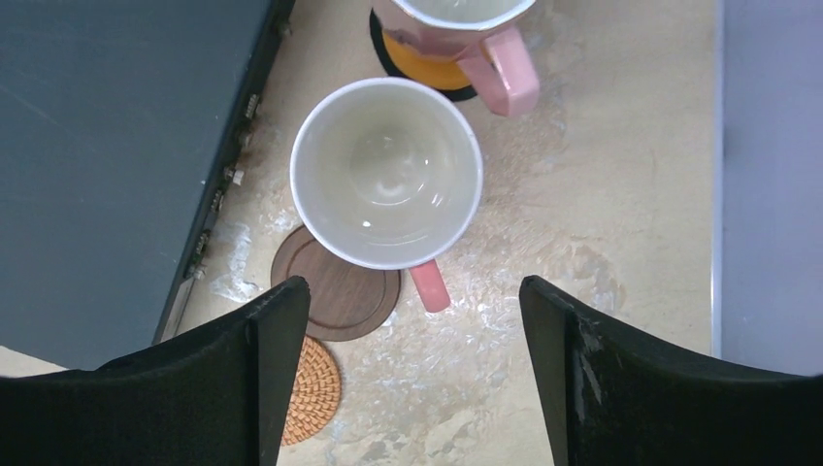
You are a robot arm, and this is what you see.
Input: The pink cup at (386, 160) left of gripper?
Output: Yes
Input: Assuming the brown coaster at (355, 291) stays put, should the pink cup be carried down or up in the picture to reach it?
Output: Down
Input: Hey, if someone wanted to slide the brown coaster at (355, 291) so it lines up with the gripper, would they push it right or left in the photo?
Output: Right
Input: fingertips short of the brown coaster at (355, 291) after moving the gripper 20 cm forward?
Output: No
